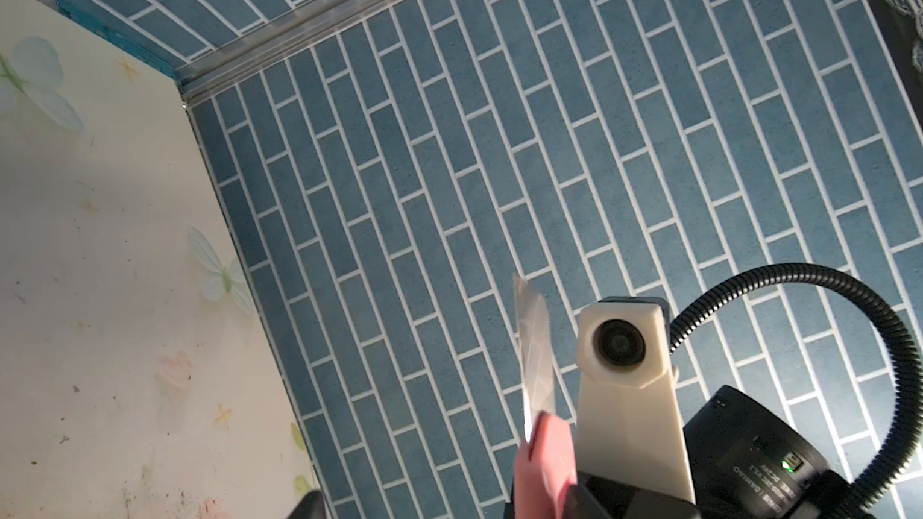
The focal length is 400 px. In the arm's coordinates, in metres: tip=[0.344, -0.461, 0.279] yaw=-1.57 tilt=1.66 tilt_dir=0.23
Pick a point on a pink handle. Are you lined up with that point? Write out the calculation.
Pink handle: pixel (542, 500)
Where the gripper would land if it went straight down: below the image
Error right in the image ≈ 0.012 m
Error up in the image ≈ 0.004 m
Image right, in the arm's axes = (cos(yaw), sin(yaw)) = (cos(-1.57), sin(-1.57)) = (0.001, -1.000)
Image up, in the arm's axes = (-sin(yaw), cos(yaw)) = (1.000, 0.001)
Move = error right · image right + error up · image up = 0.012 · (0.001, -1.000) + 0.004 · (1.000, 0.001) = (0.004, -0.012) m
Target = tip + move = (0.344, -0.461) + (0.004, -0.012) = (0.348, -0.473) m
Distance to move = √(0.004² + (-0.012)²) = 0.013 m
Lined up (within 0.02 m)? 0.013 < 0.02, so yes
